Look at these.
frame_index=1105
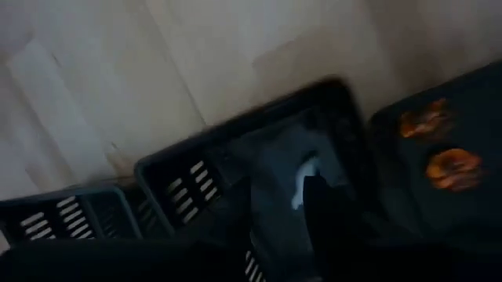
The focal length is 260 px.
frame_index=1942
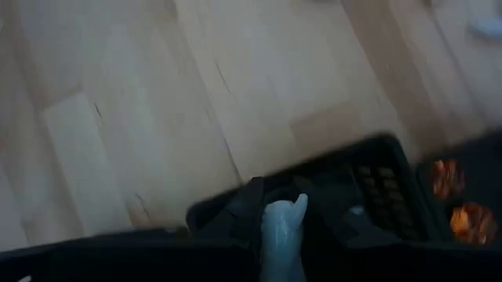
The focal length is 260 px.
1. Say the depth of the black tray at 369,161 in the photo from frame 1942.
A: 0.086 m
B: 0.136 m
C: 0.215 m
B: 0.136 m
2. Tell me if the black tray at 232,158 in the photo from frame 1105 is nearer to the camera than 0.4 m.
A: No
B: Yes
B: Yes
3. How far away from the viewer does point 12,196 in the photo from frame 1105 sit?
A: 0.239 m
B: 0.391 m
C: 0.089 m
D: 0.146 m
A: 0.239 m
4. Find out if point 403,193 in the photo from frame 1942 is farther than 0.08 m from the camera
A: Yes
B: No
A: Yes
